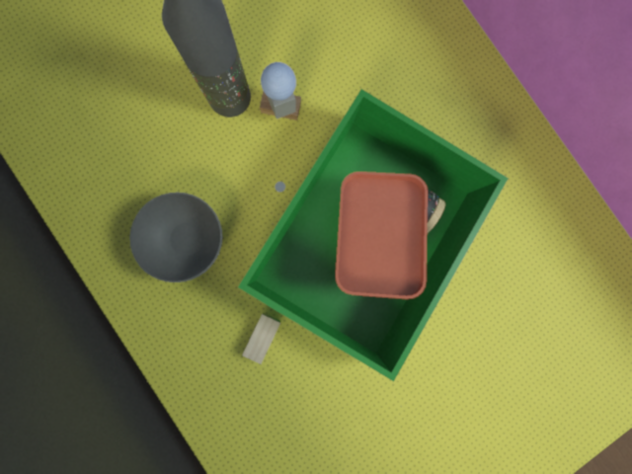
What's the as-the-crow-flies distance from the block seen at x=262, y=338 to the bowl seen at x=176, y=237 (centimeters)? Around 26.1 cm
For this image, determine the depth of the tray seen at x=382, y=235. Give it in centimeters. Around 59.1 cm
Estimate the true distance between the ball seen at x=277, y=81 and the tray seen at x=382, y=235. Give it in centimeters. Around 31.4 cm
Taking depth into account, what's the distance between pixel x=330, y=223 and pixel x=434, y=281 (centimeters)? Around 22.8 cm
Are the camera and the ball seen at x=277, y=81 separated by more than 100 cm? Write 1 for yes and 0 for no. 0
